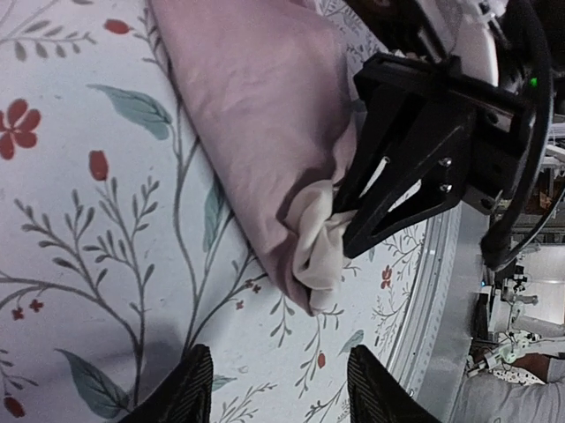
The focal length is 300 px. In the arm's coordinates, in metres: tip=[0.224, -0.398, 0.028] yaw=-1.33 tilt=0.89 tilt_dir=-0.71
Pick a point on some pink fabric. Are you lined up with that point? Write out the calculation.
Pink fabric: pixel (259, 66)
Where the gripper would land, going straight down: (232, 336)
Gap right in the picture ≈ 0.008 m
Gap up in the picture ≈ 0.111 m
Picture right, in the arm's axes = (cos(yaw), sin(yaw)) = (cos(-1.33), sin(-1.33)) = (0.238, -0.971)
Picture up, in the arm's axes = (-sin(yaw), cos(yaw)) = (0.971, 0.238)
Move = gap right × picture right + gap up × picture up = 0.008 × (0.238, -0.971) + 0.111 × (0.971, 0.238) = (0.110, 0.019) m
Target = tip + move = (0.224, -0.398) + (0.110, 0.019) = (0.334, -0.379) m
Distance to move = √(0.110² + 0.019²) = 0.112 m
Lined up (within 0.02 m)? 0.112 ≥ 0.02, so no
